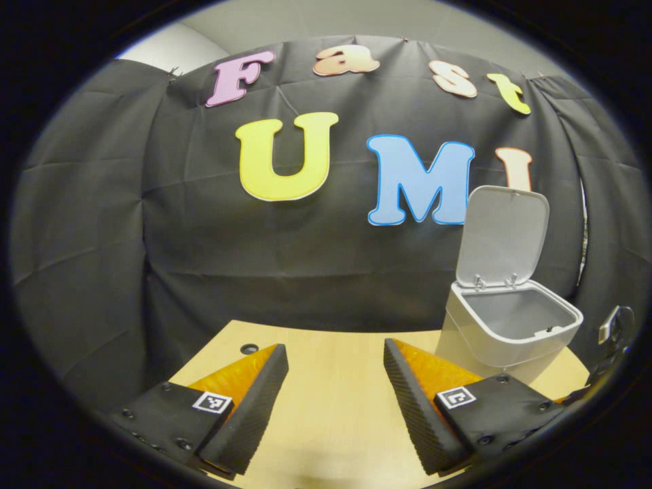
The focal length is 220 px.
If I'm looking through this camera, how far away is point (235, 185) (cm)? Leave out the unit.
68.6
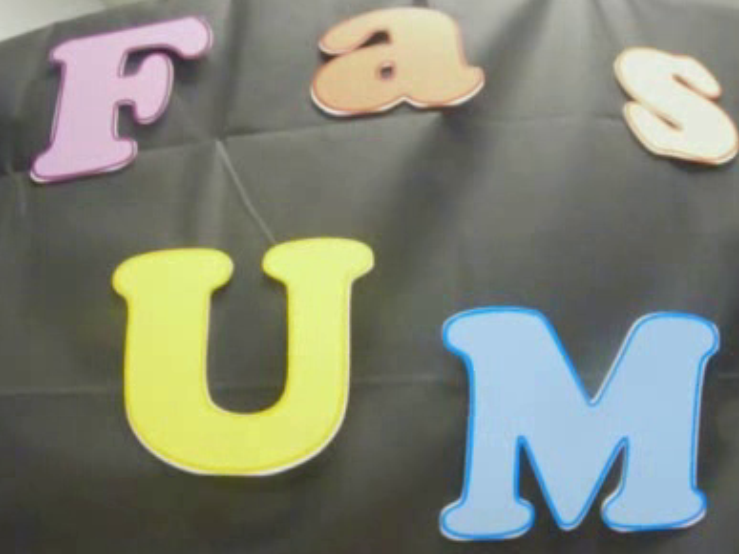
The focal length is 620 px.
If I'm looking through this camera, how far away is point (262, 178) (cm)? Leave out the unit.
87.5
